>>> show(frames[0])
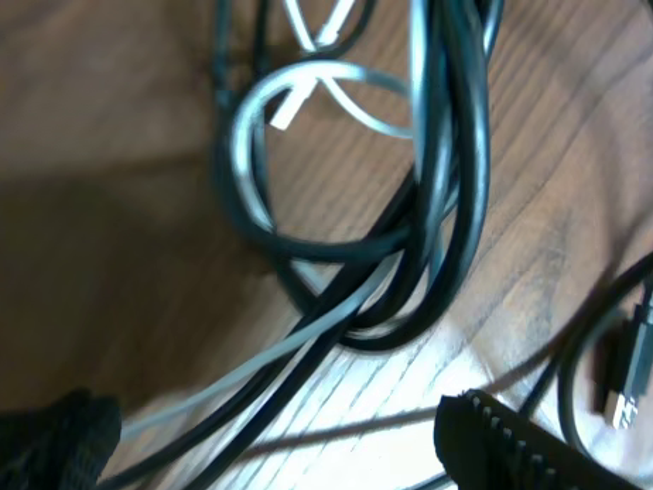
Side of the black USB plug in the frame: right.
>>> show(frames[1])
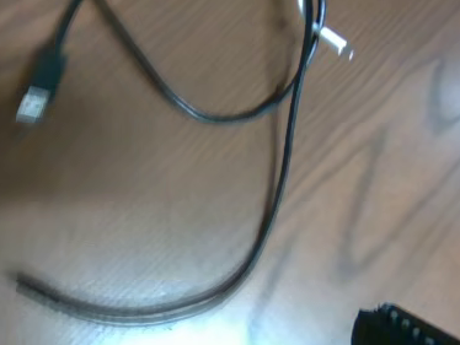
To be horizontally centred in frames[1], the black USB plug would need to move right.
